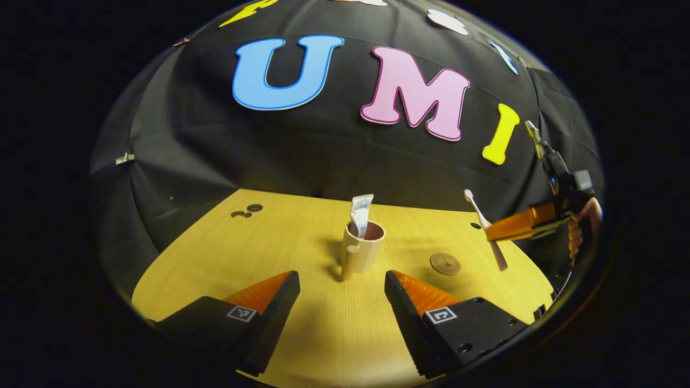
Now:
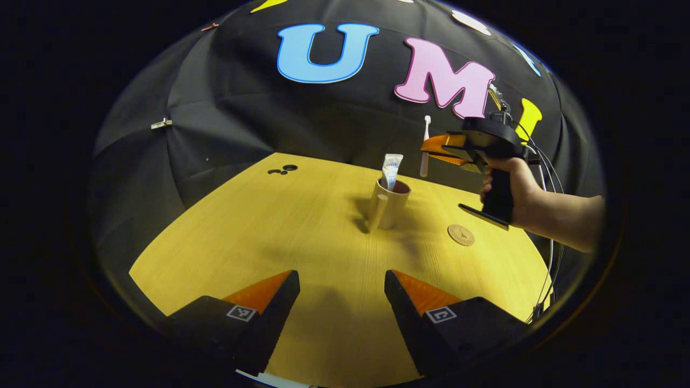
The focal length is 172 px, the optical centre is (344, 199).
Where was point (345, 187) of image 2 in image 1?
[313, 228]
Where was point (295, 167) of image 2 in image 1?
[260, 207]
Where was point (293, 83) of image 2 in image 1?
[250, 111]
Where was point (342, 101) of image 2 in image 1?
[303, 129]
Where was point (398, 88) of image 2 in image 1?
[364, 109]
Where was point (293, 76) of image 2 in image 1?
[249, 103]
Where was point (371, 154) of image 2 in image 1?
[340, 185]
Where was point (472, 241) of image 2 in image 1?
[458, 268]
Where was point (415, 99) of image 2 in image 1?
[384, 121]
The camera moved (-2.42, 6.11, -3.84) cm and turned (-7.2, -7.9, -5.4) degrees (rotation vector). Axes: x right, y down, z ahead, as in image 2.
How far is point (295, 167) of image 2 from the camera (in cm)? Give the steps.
In image 1: (260, 207)
Lens distortion: too large to triangulate
Depth by eye ~ 56.0 cm
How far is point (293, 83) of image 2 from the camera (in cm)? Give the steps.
In image 1: (250, 111)
Lens distortion: too large to triangulate
Depth by eye ~ 41.9 cm
